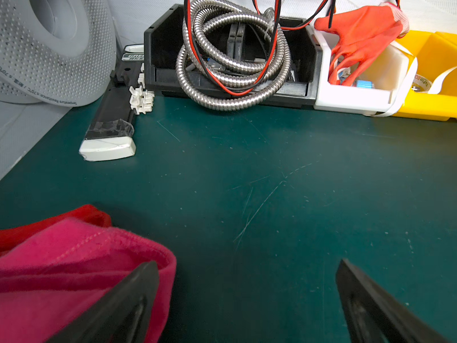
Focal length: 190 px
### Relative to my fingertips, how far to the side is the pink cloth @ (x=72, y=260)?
10.7 cm to the left

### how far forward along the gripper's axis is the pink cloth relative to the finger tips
~1.8 cm

